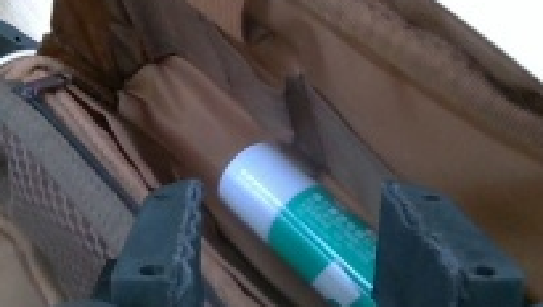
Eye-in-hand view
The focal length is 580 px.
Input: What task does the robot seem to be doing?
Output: Picking up or placing a cylinder in a bag.
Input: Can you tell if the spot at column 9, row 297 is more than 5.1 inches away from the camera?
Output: Yes
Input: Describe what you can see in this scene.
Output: The camera looks down into an open brown fabric bag with a mesh panel and a zipper on the left side. A shiny cylinder lies inside, and two dark gripper fingers reach in from the bottom of the view.
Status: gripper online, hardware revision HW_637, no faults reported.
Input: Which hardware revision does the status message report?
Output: HW_637
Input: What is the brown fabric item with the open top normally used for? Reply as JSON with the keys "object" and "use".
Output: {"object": "bag", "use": "carrying and storing belongings"}
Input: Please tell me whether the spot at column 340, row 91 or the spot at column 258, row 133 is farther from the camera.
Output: spot at column 258, row 133
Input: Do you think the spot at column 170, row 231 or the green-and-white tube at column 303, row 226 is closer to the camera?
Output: spot at column 170, row 231
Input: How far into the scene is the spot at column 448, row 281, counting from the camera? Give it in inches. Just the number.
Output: 3.0
